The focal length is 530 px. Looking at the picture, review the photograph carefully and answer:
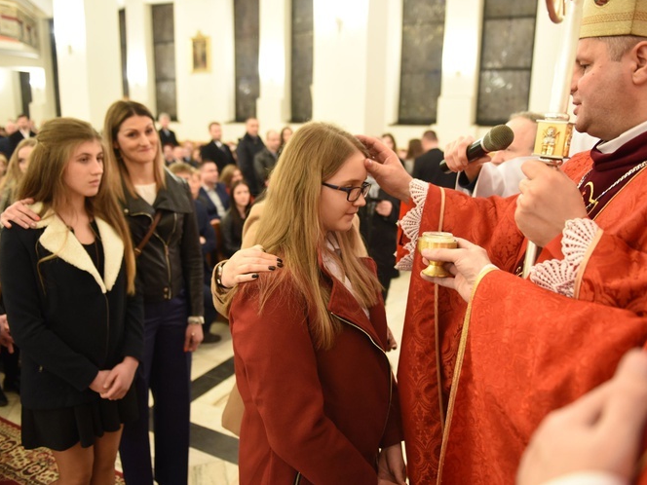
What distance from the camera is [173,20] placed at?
13.9m

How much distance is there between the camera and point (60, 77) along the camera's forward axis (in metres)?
10.7

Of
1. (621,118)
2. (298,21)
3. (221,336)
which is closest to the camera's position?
(621,118)

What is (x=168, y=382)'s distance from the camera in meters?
2.60

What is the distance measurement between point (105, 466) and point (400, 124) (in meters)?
10.9

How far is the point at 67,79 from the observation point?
417 inches

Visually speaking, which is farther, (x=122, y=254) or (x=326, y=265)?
(x=122, y=254)

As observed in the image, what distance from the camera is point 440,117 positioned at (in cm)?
1123

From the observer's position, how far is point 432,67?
11.7 meters

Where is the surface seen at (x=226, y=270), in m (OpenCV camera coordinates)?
(-0.28, 0.08, 1.50)

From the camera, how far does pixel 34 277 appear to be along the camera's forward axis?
1969 mm

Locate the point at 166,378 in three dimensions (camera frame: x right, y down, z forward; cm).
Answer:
(-78, 67, 260)

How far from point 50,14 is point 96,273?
18.3 metres

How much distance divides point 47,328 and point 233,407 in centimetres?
76

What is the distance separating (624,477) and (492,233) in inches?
47.2

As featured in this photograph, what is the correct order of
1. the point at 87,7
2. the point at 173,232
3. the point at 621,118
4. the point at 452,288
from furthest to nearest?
1. the point at 87,7
2. the point at 173,232
3. the point at 452,288
4. the point at 621,118

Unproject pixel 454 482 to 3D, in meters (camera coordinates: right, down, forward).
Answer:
(0.37, 0.67, 1.48)

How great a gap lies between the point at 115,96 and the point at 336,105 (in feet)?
16.7

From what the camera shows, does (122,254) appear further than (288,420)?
Yes

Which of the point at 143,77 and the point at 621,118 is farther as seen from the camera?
the point at 143,77

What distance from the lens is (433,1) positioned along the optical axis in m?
11.3

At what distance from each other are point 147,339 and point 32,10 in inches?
728

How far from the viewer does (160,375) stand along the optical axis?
2.60 metres
